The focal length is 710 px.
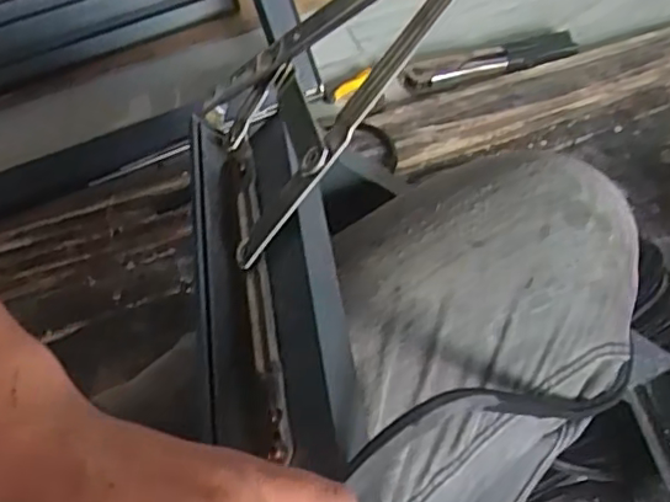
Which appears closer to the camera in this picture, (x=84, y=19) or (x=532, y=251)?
(x=532, y=251)

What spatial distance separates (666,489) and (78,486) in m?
0.575

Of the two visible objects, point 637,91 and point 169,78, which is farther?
point 169,78

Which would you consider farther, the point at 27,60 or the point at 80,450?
the point at 27,60

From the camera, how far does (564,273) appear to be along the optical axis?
0.332 m

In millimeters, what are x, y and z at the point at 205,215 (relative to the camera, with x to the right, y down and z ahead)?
(-66, -18, 363)

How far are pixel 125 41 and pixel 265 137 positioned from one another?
75.8cm

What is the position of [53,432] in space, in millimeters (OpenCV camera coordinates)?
(-77, 50, 195)

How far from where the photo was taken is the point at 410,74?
940 millimetres

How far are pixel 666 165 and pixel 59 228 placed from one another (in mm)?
725

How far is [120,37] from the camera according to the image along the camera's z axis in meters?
1.026

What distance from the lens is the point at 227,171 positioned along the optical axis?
0.375 m

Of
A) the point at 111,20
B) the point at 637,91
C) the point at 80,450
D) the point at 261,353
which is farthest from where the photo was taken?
the point at 111,20

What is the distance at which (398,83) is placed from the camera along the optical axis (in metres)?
0.948

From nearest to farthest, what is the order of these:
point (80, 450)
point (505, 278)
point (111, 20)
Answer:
point (80, 450) < point (505, 278) < point (111, 20)

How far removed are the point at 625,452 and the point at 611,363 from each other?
13.10 inches

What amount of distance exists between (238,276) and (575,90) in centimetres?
72.3

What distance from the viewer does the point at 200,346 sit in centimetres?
34.6

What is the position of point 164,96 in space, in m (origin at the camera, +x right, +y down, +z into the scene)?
(-0.263, -0.238, 1.100)

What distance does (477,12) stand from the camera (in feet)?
3.449

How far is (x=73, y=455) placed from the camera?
0.188 m

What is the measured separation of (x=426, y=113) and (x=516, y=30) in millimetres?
237

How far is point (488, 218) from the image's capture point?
1.109ft
